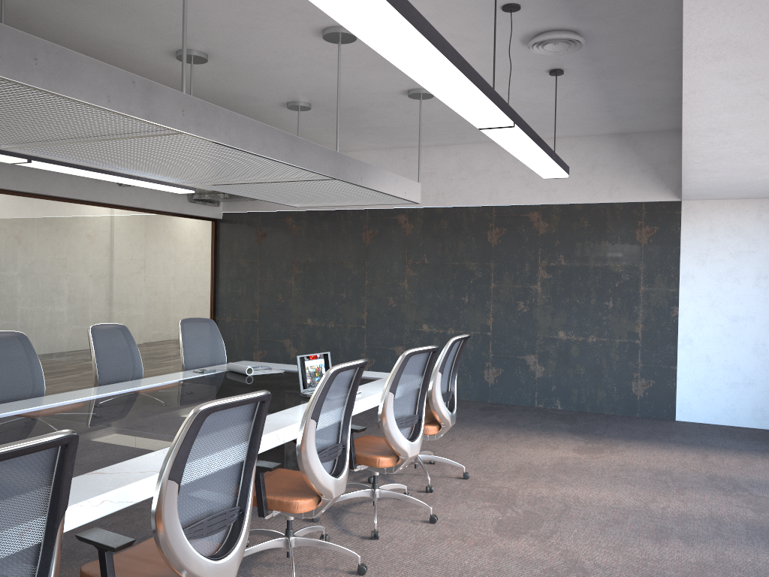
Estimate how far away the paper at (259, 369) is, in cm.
580.8
